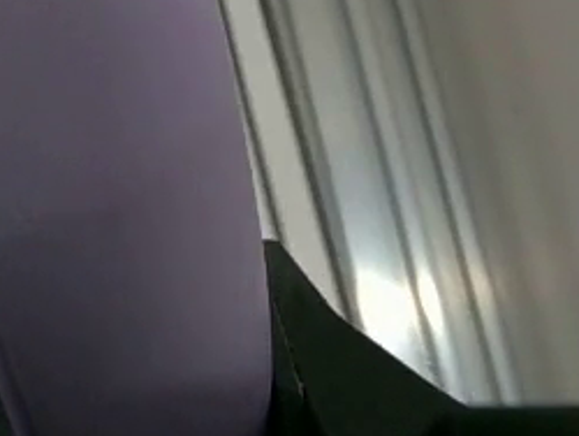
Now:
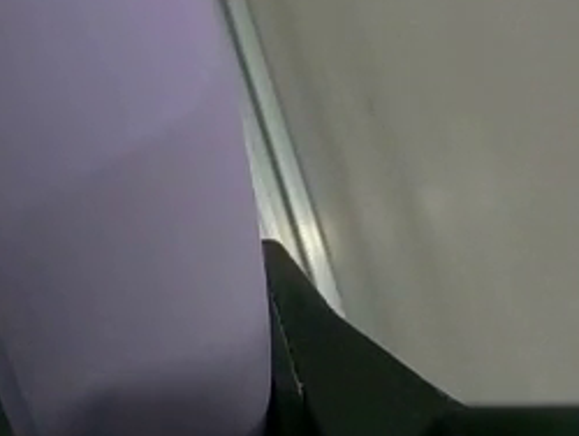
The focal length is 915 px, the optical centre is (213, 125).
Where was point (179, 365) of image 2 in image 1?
moved
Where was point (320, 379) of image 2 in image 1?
on the gripper
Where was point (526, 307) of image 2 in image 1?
out of view
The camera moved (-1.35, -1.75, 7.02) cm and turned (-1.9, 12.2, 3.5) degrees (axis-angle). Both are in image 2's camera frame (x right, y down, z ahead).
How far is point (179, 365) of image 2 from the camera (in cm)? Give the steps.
Same point in image 1: it moved, so can't triangulate
Estimated depth: about 7.6 cm
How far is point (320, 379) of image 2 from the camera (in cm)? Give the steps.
Same point in image 1: it moves with the camera, so can't triangulate
Estimated depth: about 8.8 cm
